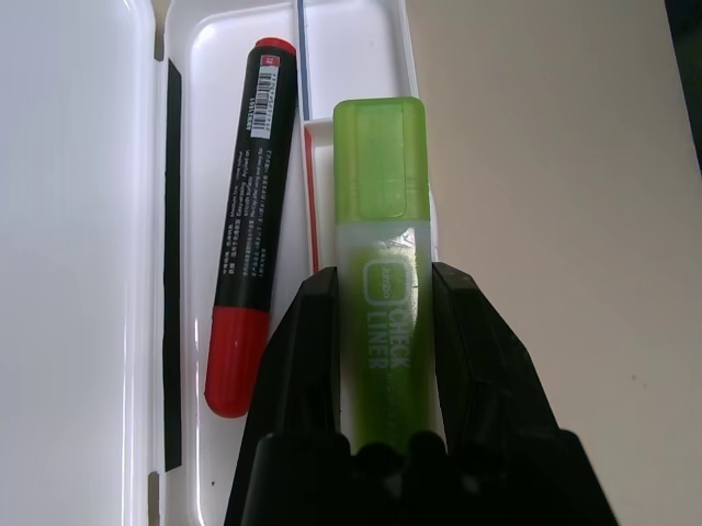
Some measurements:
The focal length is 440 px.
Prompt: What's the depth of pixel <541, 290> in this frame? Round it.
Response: Close to 14 centimeters.

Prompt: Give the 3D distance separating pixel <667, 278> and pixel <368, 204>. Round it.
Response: I get 10 centimeters.

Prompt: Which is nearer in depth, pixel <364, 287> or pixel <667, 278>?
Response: Pixel <364, 287> is in front.

